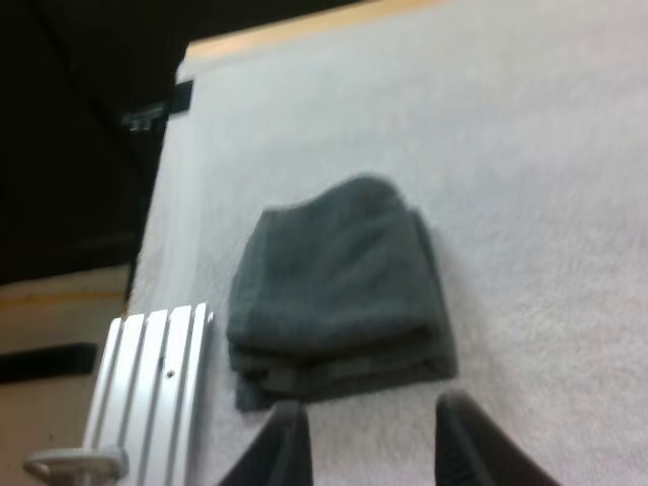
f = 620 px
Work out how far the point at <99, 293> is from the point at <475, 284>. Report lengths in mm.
I get 1360 millimeters.
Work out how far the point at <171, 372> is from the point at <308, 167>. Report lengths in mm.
I get 238 millimeters.
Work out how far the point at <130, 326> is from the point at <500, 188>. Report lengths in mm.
I get 316 millimeters.
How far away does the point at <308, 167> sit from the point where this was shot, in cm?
About 58.7 centimeters.
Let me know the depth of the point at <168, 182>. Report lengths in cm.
I'd say 62.3 centimeters.
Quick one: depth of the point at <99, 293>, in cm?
About 160.4 centimeters from the camera.
